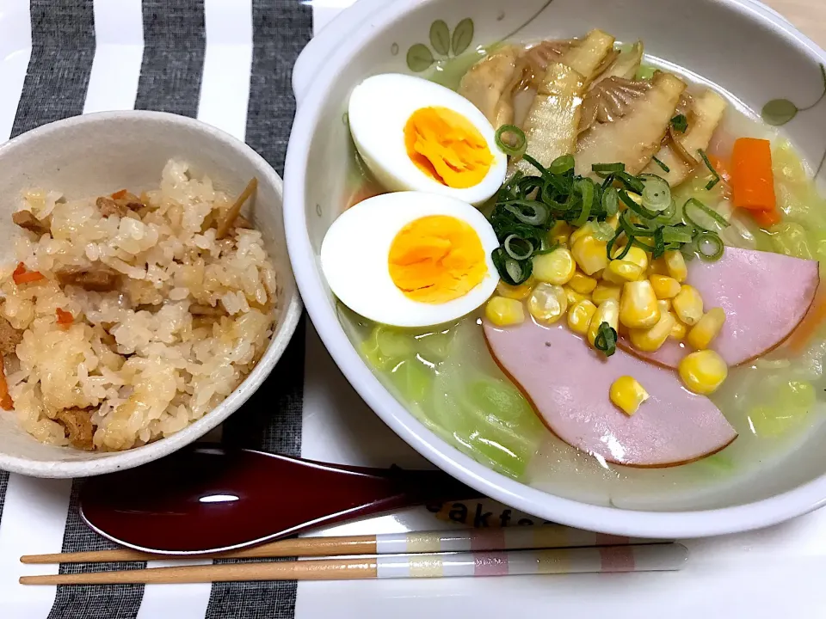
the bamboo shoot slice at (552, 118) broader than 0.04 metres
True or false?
false

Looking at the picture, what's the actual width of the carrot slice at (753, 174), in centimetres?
Close to 1.5 centimetres.

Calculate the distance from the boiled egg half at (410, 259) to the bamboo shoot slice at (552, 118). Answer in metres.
About 0.075 metres.

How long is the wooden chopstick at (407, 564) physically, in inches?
I'd guess 8.6 inches.

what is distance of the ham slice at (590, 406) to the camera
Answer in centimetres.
Roughly 25.7 centimetres from the viewpoint.

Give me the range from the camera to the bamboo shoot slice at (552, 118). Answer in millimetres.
About 284 millimetres.

